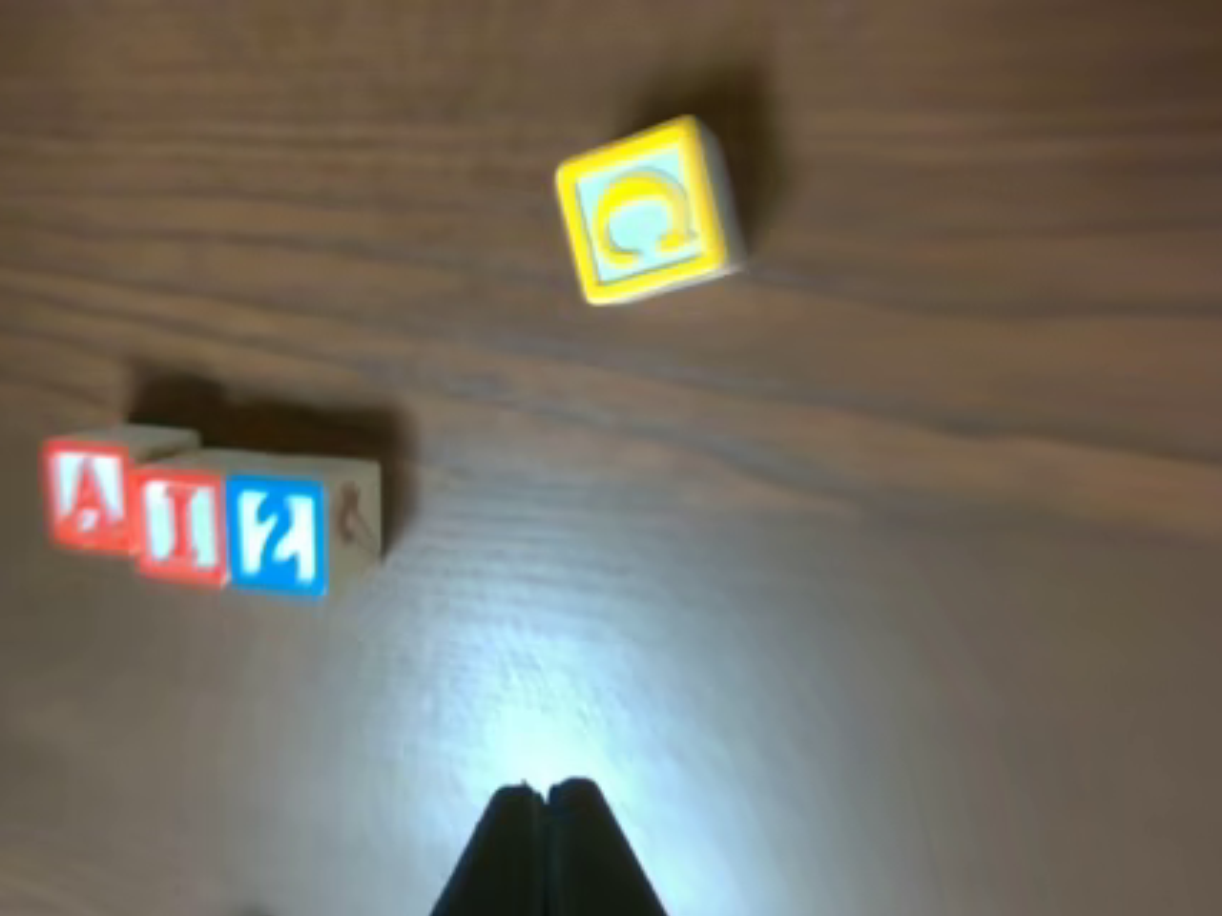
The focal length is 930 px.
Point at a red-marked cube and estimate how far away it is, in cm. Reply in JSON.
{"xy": [93, 459], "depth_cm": 25.1}
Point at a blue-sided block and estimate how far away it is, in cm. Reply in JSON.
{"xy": [276, 502], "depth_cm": 23.3}
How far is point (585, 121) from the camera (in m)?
0.219
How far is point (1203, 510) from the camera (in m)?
0.193
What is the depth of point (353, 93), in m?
0.236
